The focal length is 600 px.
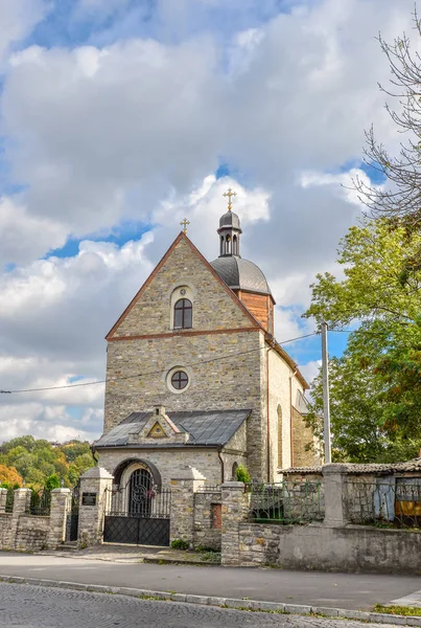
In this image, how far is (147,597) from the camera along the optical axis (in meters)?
10.5

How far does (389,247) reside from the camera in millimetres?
24016

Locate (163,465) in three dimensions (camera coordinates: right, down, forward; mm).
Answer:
(-1695, 5443, 21469)

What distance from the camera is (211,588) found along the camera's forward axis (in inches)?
435

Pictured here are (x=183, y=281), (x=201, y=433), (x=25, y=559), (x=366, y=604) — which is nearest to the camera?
(x=366, y=604)

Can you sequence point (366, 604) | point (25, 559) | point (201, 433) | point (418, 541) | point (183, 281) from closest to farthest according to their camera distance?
point (366, 604), point (418, 541), point (25, 559), point (201, 433), point (183, 281)

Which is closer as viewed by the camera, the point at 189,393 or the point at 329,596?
the point at 329,596

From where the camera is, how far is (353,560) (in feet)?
43.0

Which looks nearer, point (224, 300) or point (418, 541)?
point (418, 541)

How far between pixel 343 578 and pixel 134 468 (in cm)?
1121

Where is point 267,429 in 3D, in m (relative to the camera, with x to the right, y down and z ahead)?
(2.40, 4.81, 24.83)

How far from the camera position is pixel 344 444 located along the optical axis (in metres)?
25.4

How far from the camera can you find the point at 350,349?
2100 cm

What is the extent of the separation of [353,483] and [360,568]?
188 cm

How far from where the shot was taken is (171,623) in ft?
27.1

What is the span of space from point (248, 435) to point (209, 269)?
7587 millimetres

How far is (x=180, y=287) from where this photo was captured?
27109 millimetres

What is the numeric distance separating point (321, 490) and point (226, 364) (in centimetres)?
1083

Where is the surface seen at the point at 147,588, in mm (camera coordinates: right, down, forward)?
(-1170, 5120, 11117)

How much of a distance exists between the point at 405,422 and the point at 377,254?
32.5 ft

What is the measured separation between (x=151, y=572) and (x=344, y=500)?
4682 mm

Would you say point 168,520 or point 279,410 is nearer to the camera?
point 168,520

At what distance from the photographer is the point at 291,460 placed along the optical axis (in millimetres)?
30516
